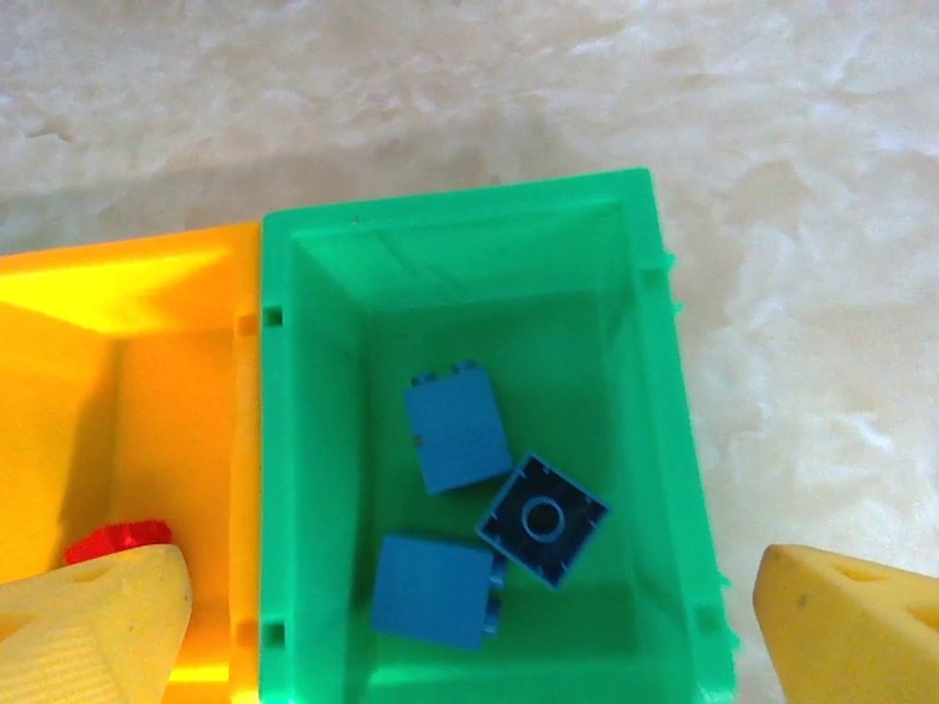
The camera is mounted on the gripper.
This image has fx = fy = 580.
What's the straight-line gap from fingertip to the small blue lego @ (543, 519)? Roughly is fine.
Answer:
Something like 10 cm.
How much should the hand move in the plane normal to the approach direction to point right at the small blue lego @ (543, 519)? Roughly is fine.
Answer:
It's 2 cm right and 6 cm down.
